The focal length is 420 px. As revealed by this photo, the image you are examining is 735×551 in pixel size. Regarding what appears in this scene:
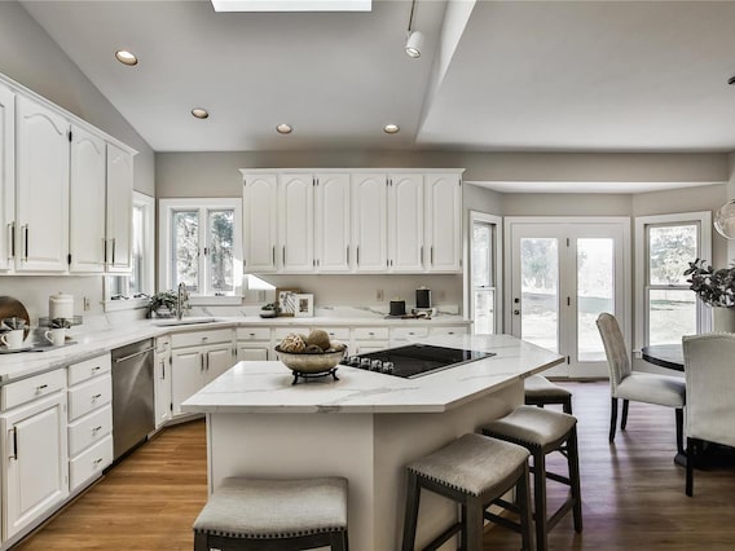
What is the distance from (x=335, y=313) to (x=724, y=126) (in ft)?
13.2

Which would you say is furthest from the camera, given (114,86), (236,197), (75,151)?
(236,197)

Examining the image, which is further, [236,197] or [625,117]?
[236,197]

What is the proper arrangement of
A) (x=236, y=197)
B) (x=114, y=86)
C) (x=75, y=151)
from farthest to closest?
(x=236, y=197), (x=114, y=86), (x=75, y=151)

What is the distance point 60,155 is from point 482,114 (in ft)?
10.4

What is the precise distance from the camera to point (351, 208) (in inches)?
169

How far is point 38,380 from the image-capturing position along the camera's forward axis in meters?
2.15

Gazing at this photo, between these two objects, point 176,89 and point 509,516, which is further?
point 176,89

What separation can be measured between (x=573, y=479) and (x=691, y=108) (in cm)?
312

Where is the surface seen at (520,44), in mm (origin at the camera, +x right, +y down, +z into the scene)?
(915, -1379, 2526)

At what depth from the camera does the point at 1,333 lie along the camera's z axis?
2413mm

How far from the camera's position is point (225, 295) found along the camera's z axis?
4.66 m

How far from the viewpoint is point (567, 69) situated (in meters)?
2.82

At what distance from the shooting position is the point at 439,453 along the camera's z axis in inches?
67.2

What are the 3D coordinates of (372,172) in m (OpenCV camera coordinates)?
(0.04, -1.05, 4.28)

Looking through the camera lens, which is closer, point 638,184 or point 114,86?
point 114,86

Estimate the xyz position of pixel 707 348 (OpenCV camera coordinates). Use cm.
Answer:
(197, 43, 248)

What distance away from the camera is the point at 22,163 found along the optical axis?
2427 mm

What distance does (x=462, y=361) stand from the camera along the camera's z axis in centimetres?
218

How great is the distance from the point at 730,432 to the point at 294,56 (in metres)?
3.83

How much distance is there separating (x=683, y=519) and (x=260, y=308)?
3832mm

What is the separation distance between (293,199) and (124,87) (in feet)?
5.70

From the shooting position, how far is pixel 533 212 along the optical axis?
5211 millimetres
